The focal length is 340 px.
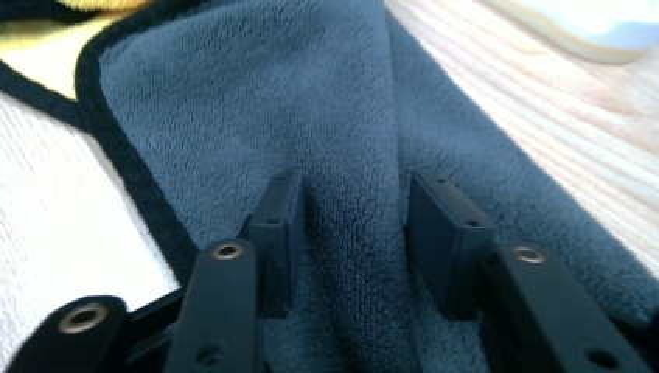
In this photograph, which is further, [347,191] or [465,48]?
[465,48]

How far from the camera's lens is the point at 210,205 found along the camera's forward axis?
0.330ft

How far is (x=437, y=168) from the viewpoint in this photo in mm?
109

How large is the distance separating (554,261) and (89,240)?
0.135 meters

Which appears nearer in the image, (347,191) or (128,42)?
(347,191)

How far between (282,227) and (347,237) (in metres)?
0.029

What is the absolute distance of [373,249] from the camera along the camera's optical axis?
0.299 ft

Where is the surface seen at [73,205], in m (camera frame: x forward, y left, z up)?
(0.120, 0.091, -0.007)

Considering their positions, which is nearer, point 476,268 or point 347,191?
point 476,268

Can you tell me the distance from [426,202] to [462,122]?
55 mm

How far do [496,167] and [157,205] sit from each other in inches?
4.17

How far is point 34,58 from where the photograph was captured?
0.470ft

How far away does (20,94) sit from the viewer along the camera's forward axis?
13.6 cm

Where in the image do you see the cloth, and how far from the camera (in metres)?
(311, 117), 0.113 metres

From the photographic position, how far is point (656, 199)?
5.46 inches

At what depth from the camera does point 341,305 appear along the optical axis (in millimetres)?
88

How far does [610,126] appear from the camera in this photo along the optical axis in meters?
0.157

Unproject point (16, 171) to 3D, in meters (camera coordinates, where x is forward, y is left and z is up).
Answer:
(0.123, 0.115, 0.005)
